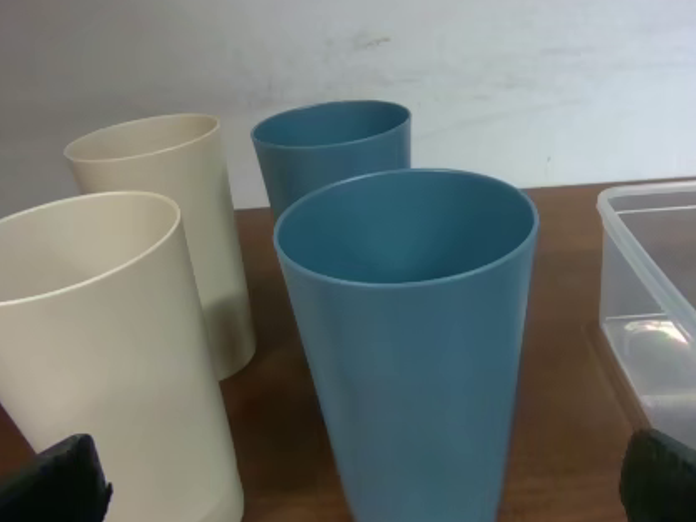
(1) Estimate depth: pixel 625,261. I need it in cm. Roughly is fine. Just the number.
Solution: 30
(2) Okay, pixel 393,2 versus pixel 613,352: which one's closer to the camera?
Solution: pixel 613,352
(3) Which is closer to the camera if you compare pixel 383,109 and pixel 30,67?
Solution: pixel 383,109
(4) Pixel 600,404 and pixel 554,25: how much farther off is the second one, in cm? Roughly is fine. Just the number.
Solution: 21
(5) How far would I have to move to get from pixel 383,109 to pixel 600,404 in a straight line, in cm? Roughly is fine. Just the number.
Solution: 22
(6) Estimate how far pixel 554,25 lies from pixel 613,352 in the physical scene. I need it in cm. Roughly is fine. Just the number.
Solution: 34
